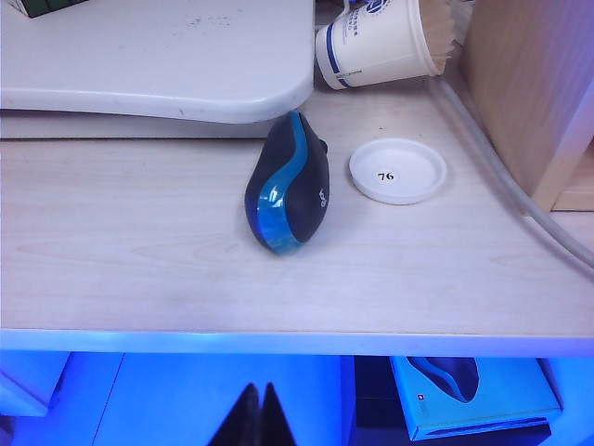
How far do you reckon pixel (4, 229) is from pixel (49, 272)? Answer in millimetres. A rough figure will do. 59 mm.
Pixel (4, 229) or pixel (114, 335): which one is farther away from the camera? Pixel (4, 229).
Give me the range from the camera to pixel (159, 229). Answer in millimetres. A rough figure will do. 278 mm.
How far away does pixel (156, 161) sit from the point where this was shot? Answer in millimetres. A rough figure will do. 327 mm.
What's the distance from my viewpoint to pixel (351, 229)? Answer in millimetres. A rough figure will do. 273 mm.
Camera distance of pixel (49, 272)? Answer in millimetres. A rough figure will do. 256 mm.
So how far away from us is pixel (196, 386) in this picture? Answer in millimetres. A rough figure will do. 794 mm.
